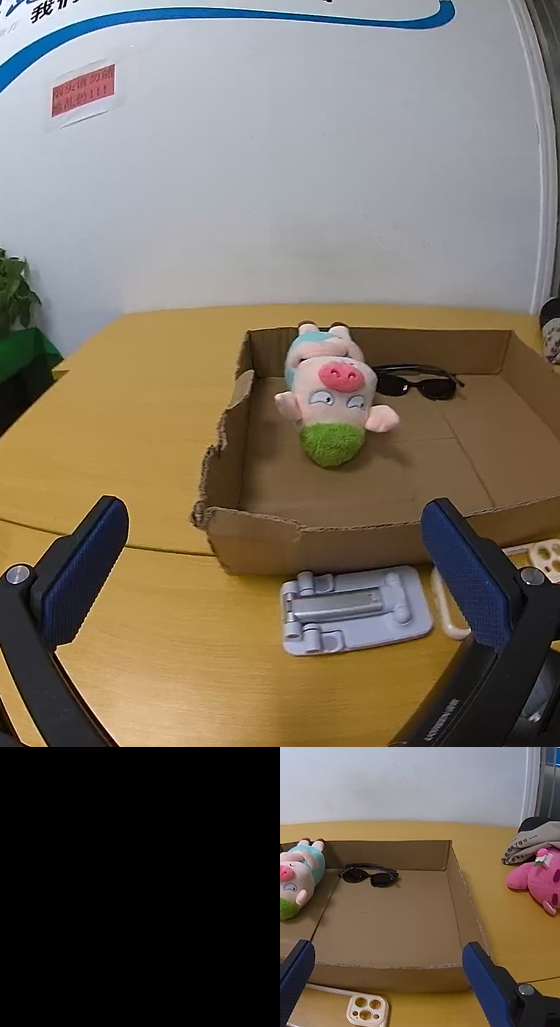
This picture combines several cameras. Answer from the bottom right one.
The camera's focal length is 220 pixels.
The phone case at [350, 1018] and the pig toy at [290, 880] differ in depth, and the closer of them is the phone case.
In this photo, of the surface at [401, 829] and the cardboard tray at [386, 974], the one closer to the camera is the cardboard tray at [386, 974].
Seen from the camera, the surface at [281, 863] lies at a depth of 364 mm.
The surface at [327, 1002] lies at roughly 262 mm from the camera.
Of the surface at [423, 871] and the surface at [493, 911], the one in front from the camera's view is the surface at [493, 911].
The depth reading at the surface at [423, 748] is 800 mm.
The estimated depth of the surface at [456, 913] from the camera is 428 mm.
